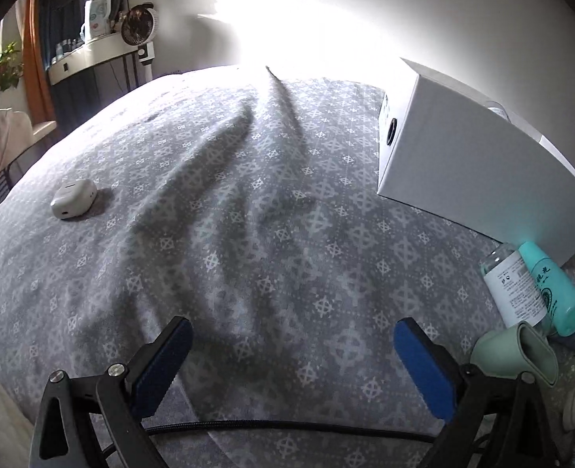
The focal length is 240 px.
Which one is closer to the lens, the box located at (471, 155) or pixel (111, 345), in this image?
pixel (111, 345)
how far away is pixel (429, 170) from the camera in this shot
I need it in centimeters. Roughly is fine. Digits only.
16
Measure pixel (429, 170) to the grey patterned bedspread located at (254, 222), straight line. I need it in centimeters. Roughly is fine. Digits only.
13
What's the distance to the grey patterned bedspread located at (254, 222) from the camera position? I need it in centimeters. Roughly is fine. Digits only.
16
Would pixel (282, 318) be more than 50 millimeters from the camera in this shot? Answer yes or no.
yes
